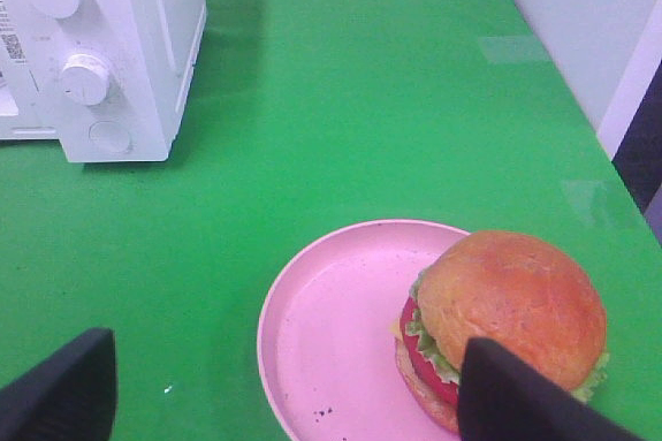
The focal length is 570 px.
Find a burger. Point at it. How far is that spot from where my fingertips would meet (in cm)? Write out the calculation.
Where the fingertips would meet: at (295, 372), depth: about 12.0 cm
Burger: at (505, 301), depth: about 31.5 cm
Ahead = object depth - fingertip depth = 31.5 - 12.0 = 19.5 cm
Right of the fingertips: about 11.5 cm
Down from the fingertips: about 1.2 cm
Straight-line distance = sqrt(ahead^2 + right^2 + down^2) = sqrt(19.5^2 + 11.5^2 + 1.2^2) = 22.7 cm
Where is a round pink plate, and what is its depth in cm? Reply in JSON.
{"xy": [340, 335], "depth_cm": 40.8}
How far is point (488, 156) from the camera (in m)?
0.537
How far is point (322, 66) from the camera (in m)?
0.644
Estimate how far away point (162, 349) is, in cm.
41.1
